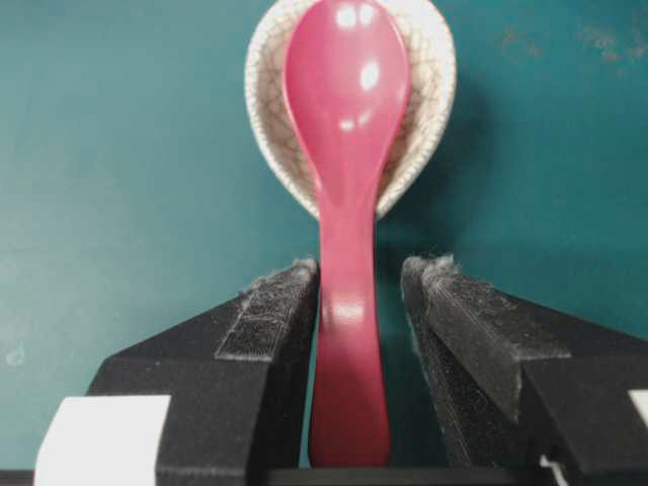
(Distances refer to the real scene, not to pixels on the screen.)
I want to know how far point (621, 300) is from point (31, 439). No need to be exact.
Answer: 7 inches
I want to know how far the spoon located at (346, 152) is from the camera. No need to be exact.
Answer: 7 inches
How far away from the viewer does point (621, 300) sit? No need to be exact.
Answer: 7 inches
Point (31, 439) and point (95, 154): which one is nearer to the camera?
Answer: point (31, 439)
Figure out whether point (16, 461) or point (228, 205) is nearer the camera.
Answer: point (16, 461)
Which one's further back, point (563, 87) or point (595, 321)?
Answer: point (563, 87)
How much is the distance from the spoon located at (346, 152) to point (16, 461)? No need to be exact.
Answer: 5 inches
